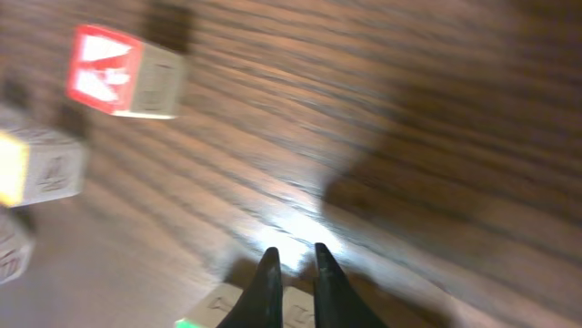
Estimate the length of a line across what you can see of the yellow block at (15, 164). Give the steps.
True span ≈ 3.2 cm
Edge pixels: (15, 138), (15, 205)
Apparent span = 205 − 138 = 67 px
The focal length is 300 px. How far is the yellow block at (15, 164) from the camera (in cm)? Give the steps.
Depth = focal length × true span / apparent span = 300 × 3.2 / 67 = 14.3 cm
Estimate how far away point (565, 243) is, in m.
0.093
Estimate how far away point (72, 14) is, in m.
0.156
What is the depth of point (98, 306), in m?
0.169
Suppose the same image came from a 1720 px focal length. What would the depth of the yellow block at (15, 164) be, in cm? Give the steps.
Depth = focal length × true span / apparent span = 1720 × 3.2 / 67 = 82.1 cm
